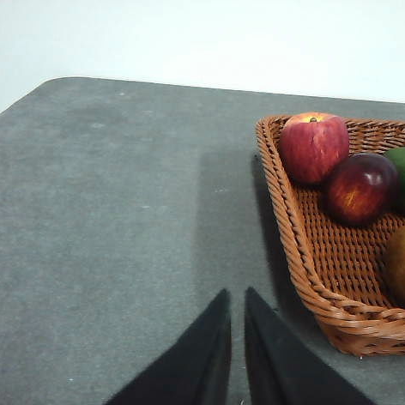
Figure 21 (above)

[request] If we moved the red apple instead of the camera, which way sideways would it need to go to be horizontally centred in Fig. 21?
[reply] left
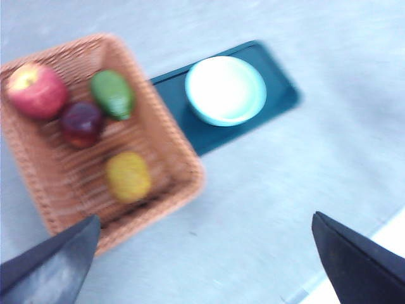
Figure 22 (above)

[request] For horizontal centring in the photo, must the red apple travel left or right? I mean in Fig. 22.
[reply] right
